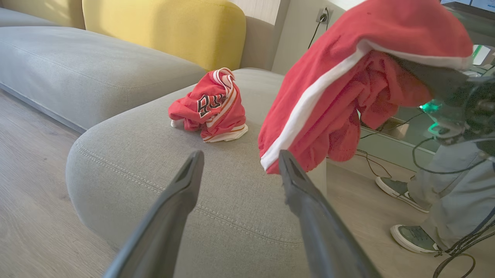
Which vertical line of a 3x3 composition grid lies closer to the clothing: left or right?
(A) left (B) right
(B) right
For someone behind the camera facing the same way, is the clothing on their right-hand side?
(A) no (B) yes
(B) yes
